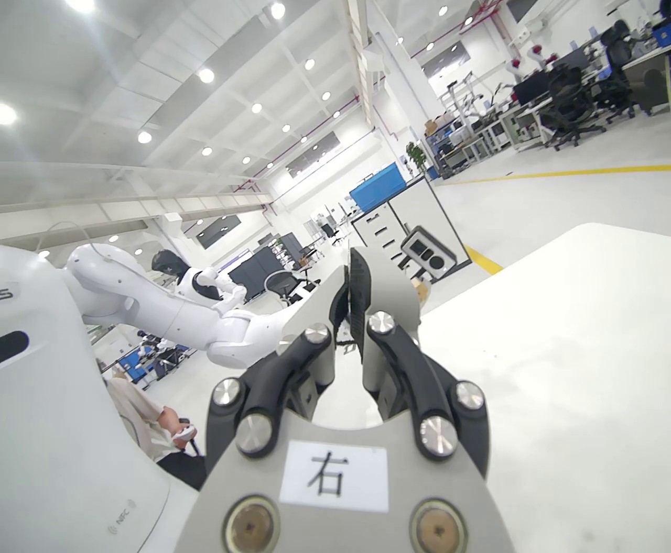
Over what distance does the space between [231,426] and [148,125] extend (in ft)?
15.415

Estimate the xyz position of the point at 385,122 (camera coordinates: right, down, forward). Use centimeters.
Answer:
(110.6, -325.8, 591.2)

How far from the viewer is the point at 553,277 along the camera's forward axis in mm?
460

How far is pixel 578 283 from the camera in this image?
412mm

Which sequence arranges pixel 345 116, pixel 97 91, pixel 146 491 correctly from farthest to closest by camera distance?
pixel 345 116
pixel 97 91
pixel 146 491

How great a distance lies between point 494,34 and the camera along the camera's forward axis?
204.58 inches

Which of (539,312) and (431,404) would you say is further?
(539,312)

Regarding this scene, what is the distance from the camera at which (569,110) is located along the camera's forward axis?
3.418 meters

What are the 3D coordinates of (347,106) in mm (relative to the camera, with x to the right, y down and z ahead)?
(227, -3665, 5911)

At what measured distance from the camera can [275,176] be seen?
6.160 m

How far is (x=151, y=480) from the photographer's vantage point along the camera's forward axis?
306 millimetres

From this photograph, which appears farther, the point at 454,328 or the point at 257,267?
the point at 257,267

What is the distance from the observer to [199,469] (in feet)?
2.865

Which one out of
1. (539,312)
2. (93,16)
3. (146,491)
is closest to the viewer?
(146,491)

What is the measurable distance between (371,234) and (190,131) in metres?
3.723

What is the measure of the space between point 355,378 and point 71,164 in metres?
4.619

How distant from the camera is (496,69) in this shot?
523.4 centimetres

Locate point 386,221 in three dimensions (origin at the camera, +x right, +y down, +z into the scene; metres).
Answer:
(0.430, -0.351, 2.256)

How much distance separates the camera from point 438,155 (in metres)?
5.618

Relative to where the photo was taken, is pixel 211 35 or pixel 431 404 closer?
pixel 431 404

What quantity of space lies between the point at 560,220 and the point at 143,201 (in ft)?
20.366

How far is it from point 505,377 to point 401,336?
37.9 centimetres

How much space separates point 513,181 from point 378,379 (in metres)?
4.423
